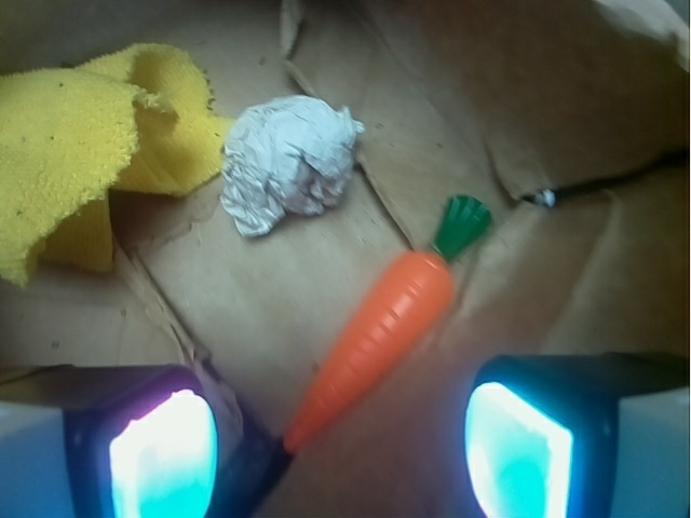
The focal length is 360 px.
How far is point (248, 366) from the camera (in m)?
0.149
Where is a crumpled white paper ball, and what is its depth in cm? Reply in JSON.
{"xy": [290, 161], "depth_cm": 12.3}
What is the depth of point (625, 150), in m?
0.117
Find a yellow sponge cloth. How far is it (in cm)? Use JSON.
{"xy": [86, 152], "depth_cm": 10.4}
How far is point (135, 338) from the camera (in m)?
0.143
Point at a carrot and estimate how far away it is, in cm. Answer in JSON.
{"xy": [382, 330], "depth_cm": 15.0}
